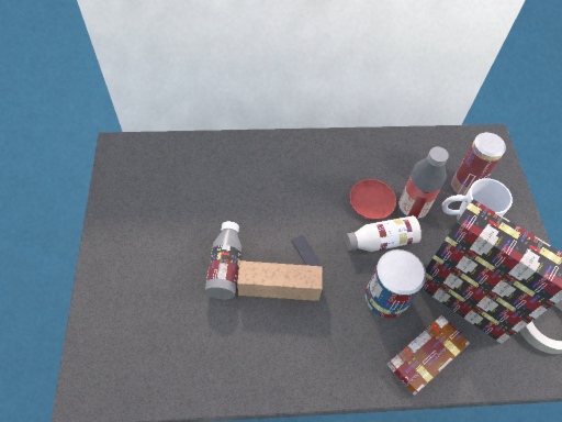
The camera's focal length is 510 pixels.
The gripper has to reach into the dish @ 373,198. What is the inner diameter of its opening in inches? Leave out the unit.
3.3

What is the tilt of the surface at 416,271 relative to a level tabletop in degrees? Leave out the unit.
0

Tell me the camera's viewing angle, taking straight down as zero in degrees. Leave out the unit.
32

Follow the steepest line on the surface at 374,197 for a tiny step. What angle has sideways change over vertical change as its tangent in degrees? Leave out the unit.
90

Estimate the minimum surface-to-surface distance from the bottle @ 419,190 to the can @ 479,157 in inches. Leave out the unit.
2.6

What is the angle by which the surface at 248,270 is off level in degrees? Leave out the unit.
0

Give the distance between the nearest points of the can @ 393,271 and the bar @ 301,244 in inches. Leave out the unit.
3.2

